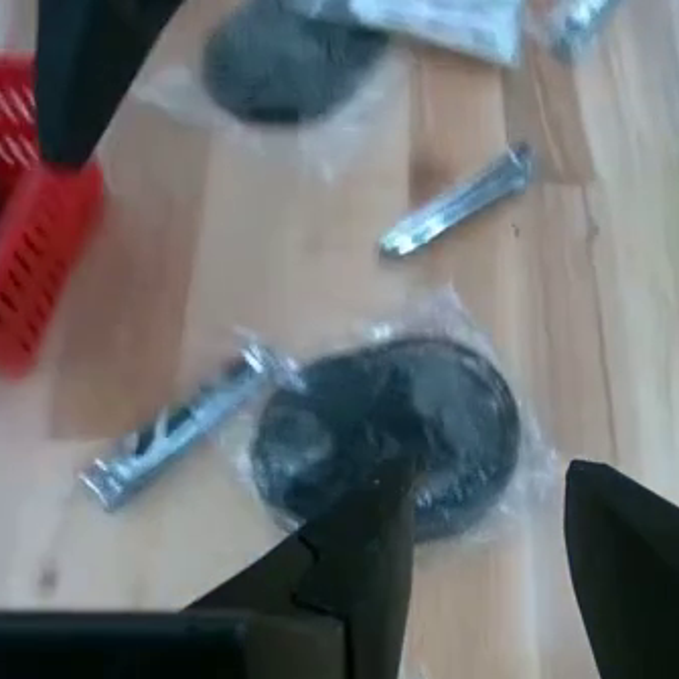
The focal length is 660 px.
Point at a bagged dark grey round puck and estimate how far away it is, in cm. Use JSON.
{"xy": [408, 398], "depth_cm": 23.9}
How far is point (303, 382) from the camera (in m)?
0.243
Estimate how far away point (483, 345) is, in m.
0.257
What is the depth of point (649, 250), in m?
0.275
